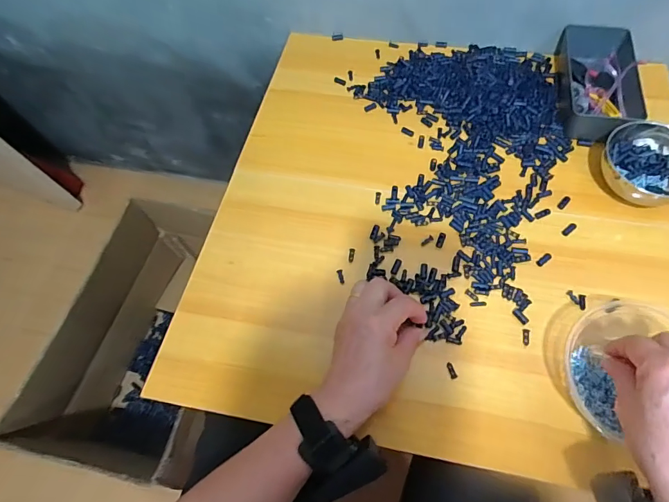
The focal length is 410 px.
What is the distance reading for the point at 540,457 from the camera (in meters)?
0.38

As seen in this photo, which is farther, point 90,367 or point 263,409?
point 90,367

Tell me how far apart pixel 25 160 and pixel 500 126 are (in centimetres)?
106.3

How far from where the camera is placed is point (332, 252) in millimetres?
505

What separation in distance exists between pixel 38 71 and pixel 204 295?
0.76 metres

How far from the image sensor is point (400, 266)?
0.48 metres

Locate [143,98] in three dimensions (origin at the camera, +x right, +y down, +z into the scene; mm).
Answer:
(-441, -359, 993)

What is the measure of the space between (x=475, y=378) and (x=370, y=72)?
46.8 centimetres

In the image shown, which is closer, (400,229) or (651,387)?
(651,387)

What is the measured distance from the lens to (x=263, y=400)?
1.443 feet

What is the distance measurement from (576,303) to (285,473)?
1.132 ft

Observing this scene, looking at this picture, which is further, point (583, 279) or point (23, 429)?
point (23, 429)

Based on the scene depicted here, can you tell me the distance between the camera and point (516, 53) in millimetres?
618

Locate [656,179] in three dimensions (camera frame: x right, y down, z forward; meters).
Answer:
(0.396, -0.089, 0.478)

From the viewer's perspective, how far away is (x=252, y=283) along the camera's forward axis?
1.617 feet

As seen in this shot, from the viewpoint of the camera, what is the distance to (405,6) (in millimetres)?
606

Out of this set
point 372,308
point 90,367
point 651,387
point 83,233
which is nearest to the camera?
point 651,387

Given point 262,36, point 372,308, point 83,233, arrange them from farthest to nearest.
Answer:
point 83,233 → point 262,36 → point 372,308

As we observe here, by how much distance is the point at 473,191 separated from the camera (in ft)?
1.70

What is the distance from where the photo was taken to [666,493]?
263 mm

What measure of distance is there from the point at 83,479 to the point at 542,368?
935 millimetres

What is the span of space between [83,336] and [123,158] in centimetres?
66.0

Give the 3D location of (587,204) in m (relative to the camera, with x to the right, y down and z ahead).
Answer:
(0.316, -0.059, 0.494)
